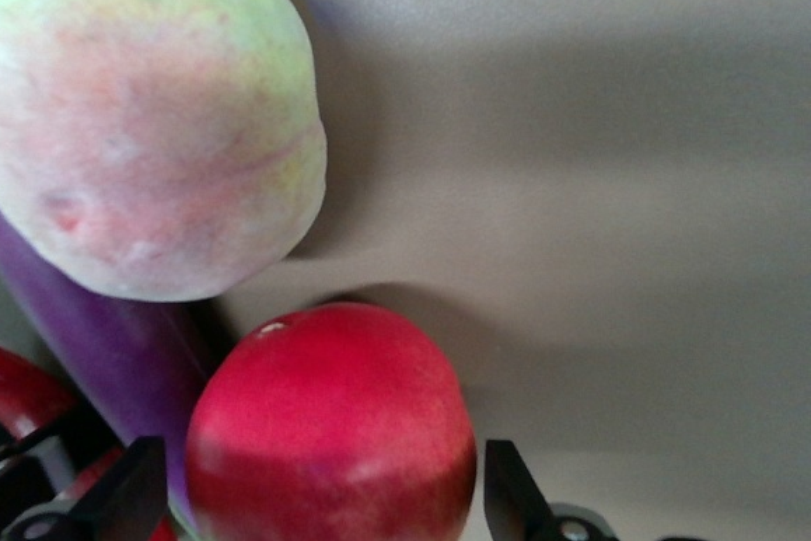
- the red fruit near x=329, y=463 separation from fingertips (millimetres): 50
